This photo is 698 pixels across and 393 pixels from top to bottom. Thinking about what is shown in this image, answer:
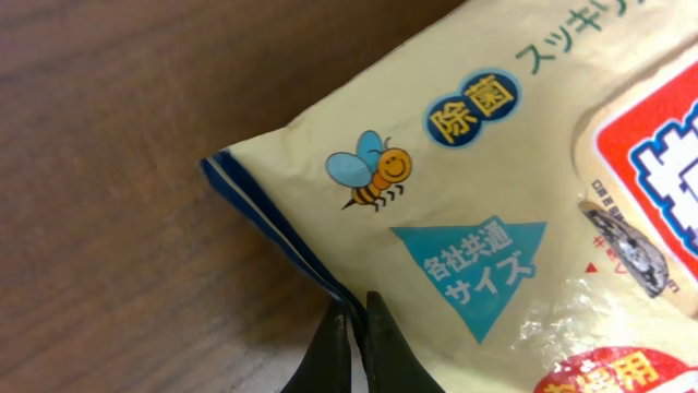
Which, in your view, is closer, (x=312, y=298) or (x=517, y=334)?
(x=517, y=334)

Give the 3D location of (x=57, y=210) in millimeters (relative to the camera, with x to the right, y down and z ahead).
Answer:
(-90, 5, 109)

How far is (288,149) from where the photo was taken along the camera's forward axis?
9.4 cm

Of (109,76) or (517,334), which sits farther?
(109,76)

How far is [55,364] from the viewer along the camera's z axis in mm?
110

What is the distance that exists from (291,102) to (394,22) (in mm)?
40

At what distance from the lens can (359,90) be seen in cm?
9.7

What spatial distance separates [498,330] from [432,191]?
0.04 m

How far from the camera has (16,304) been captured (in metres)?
0.11

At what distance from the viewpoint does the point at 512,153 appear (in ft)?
0.30

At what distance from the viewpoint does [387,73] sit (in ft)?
0.32

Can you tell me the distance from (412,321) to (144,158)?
9.3 centimetres

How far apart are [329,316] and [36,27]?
124mm

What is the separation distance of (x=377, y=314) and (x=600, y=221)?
6.4 centimetres

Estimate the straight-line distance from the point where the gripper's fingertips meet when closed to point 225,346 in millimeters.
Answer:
43

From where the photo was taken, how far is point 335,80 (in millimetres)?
110

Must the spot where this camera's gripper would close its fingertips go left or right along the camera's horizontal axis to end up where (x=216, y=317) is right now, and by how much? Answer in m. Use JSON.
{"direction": "left", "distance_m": 0.040}

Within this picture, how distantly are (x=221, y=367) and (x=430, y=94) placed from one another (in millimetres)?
102

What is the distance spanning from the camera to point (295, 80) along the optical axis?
0.359ft

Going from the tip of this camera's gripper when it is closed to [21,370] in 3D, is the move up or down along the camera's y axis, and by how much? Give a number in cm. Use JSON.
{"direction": "down", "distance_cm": 2.0}

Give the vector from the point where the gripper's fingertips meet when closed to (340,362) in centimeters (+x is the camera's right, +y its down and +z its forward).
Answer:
(-0.1, -0.6, -3.4)

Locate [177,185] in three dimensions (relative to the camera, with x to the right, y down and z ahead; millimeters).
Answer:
(-52, -3, 110)

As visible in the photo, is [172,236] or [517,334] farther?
[172,236]

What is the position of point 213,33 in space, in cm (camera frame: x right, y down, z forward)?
(-4.1, -5.0, 10.9)

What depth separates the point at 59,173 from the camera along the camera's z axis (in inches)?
4.30
